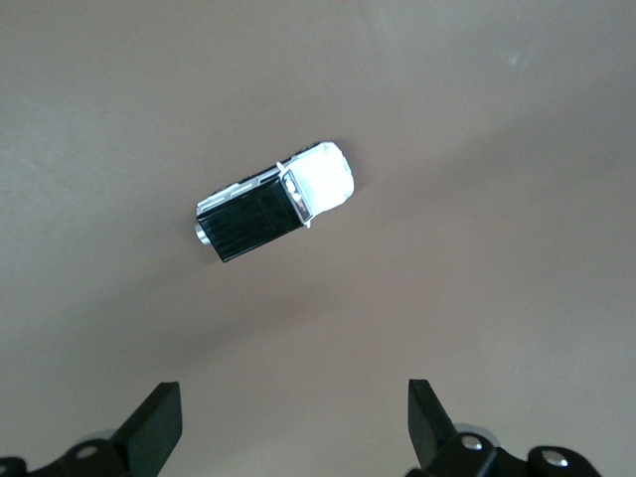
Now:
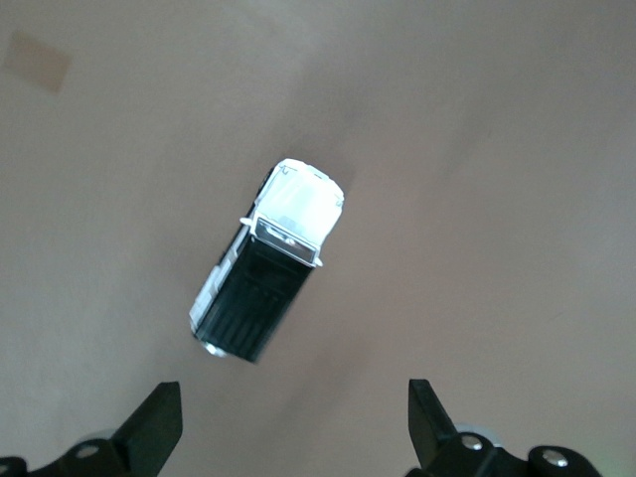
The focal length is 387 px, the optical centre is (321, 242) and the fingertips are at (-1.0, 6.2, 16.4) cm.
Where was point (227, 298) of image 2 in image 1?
[234, 207]
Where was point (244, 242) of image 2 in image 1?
[270, 179]
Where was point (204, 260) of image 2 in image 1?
[230, 174]
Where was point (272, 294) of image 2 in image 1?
[266, 224]
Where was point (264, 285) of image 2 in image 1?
[265, 215]
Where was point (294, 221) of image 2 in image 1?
[310, 187]
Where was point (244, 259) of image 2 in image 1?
[263, 190]
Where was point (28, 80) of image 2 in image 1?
out of view
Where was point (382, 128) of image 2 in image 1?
[407, 165]
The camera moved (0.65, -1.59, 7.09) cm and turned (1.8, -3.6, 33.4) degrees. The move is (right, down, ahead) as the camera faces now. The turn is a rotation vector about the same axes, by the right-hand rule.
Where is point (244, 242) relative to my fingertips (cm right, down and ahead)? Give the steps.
Match in image 1: (270, 179)
Lens distortion: small
With the camera's turn undone = (270, 179) rotated by (-1.8, 3.6, -33.4) degrees = (271, 222)
Disparity in x = 271 - 244 = 27 px
Pixels from centre = 271 - 321 = -50 px
Depth = (focal length × move right - pixels from centre × move ahead) / disparity = (387 × 0.65 - (-50) × 7.09) / 27 = (251.55 - (-354.5)) / 27 = 606.05 / 27 = 22.4 cm
Right of the camera = (x - centre x) × depth / focal length = (244 - 321) × 22.4 / 387 = -4.5 cm
Down from the camera = (y - centre y) × depth / focal length = (242 - 242) × 22.4 / 387 = 0.0 cm
Offset = (right, down, depth) - fingertips = (-4.5, 0.0, 22.4) - (-1.0, 6.2, 16.4) = (-3.5, -6.2, 6.0) cm
Between the fingers? no
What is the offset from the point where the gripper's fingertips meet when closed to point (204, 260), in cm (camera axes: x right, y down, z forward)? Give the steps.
Match in image 1: (230, 174)
Lens distortion: small
With the camera's turn undone = (230, 174) rotated by (-1.8, 3.6, -33.4) degrees = (236, 240)
Disparity in x = 236 - 204 = 32 px
Pixels from centre = 236 - 321 = -85 px
Depth = (focal length × move right - pixels from centre × move ahead) / disparity = (387 × 0.65 - (-85) × 7.09) / 32 = (251.55 - (-602.65)) / 32 = 854.2 / 32 = 26.7 cm
Right of the camera = (x - centre x) × depth / focal length = (204 - 321) × 26.7 / 387 = -8.1 cm
Down from the camera = (y - centre y) × depth / focal length = (260 - 242) × 26.7 / 387 = 1.2 cm
Offset = (right, down, depth) - fingertips = (-8.1, 1.2, 26.7) - (-1.0, 6.2, 16.4) = (-7.1, -5.0, 10.3) cm
Between the fingers? no
